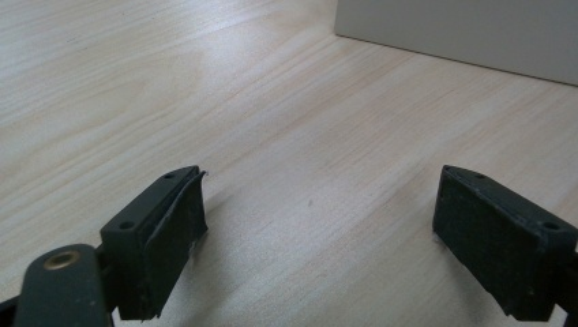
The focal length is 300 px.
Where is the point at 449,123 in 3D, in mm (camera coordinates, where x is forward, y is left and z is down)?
(124, -68, -17)

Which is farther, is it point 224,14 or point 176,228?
point 224,14

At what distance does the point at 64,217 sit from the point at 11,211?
2.0cm

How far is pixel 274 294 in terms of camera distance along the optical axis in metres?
0.092

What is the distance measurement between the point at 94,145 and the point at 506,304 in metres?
0.144

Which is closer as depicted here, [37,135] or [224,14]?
[37,135]

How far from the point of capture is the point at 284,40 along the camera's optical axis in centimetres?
14.9

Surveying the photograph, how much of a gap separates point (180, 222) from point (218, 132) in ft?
0.176

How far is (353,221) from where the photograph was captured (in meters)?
0.104

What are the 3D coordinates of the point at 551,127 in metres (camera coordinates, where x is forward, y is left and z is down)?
(0.123, -0.110, -0.015)

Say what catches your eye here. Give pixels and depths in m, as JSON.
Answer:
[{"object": "light wooden tabletop", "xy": [273, 101], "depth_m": 0.130}]

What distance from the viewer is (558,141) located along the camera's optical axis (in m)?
0.120

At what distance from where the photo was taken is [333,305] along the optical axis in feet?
0.298

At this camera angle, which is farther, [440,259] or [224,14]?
[224,14]

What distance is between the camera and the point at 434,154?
4.60 inches

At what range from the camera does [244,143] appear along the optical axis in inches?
4.71

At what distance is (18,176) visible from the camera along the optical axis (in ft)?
0.369

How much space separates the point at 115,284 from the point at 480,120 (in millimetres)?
141
